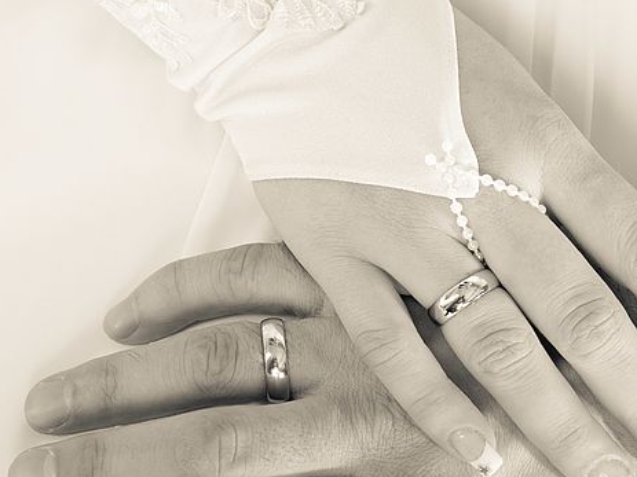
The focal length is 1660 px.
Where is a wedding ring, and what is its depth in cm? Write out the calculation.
Location: (275, 360)
Edges: (271, 318), (279, 402)
Span in pixels = sqrt((279 - 271)^2 + (402 - 318)^2) = 84 px
Physical span: about 2.2 cm
Distance from the camera = focal length * physical span / span in pixels = 1660 * 2.2 / 84 = 43.5 cm
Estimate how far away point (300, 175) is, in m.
0.429
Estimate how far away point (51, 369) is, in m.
0.426
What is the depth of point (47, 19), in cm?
44.9
